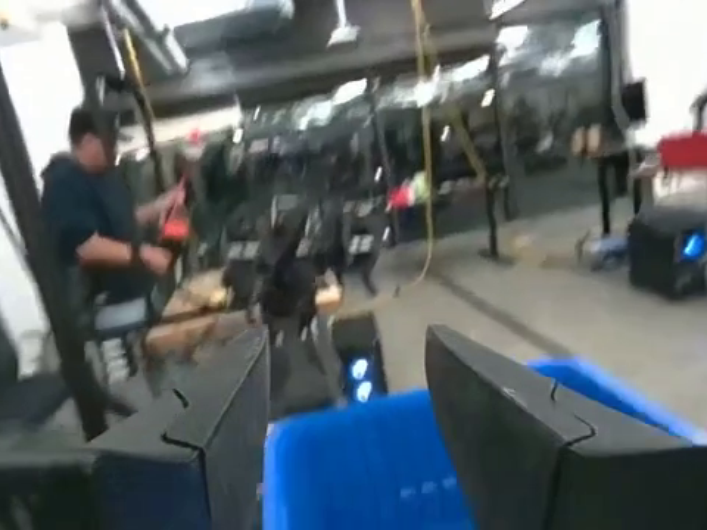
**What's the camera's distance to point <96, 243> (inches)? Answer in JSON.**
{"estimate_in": 80.4}

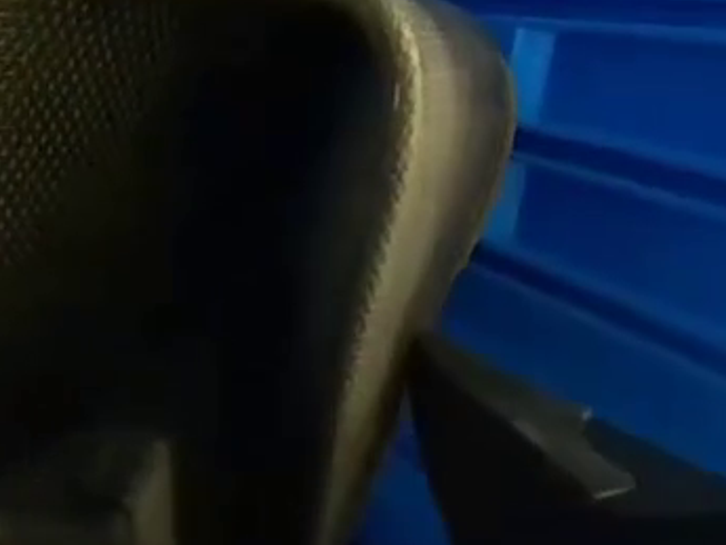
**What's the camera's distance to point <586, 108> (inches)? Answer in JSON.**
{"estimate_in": 6.2}

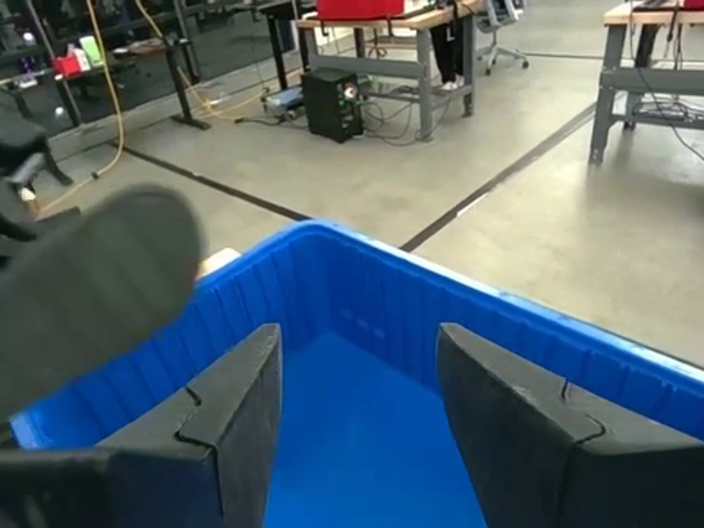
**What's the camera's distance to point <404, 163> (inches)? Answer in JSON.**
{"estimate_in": 129.6}

